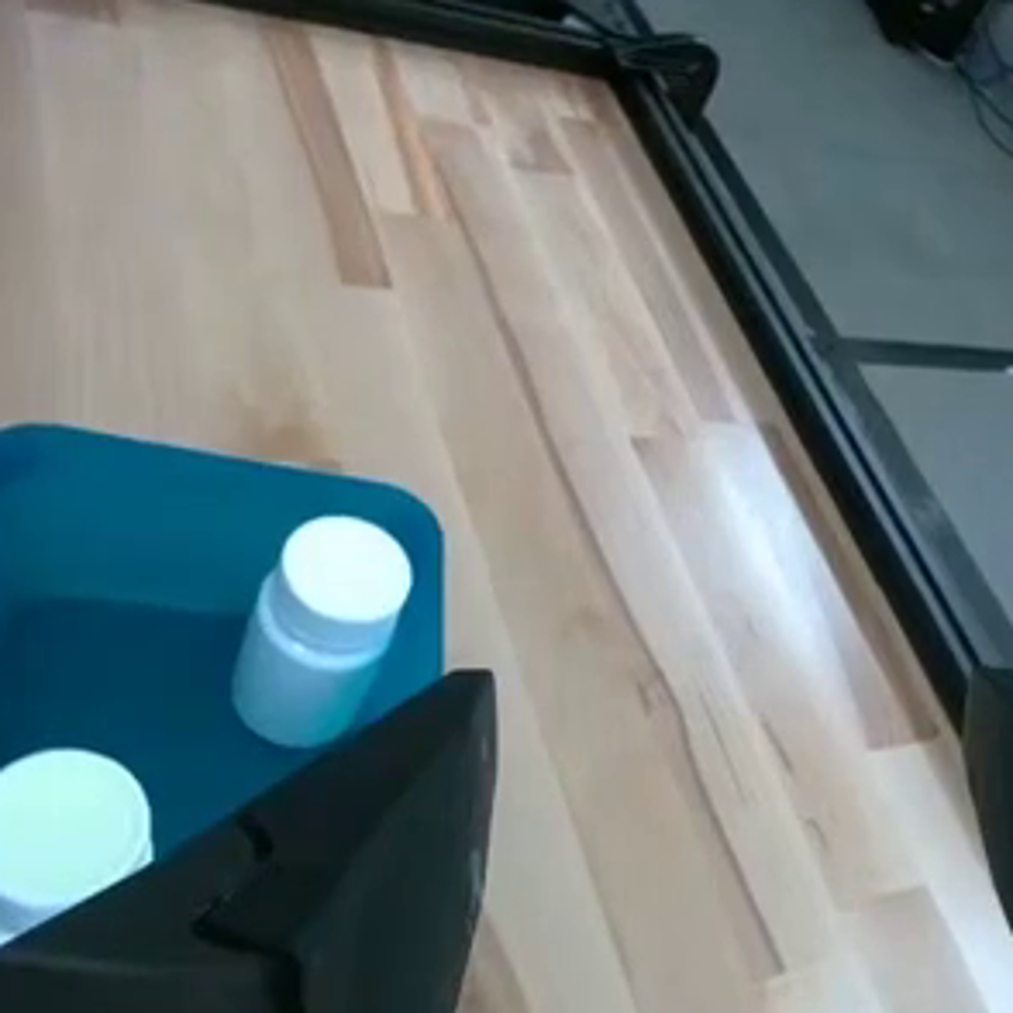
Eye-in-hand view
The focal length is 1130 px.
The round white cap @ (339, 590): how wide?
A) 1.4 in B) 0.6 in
A
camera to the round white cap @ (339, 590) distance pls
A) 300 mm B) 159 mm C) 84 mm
A
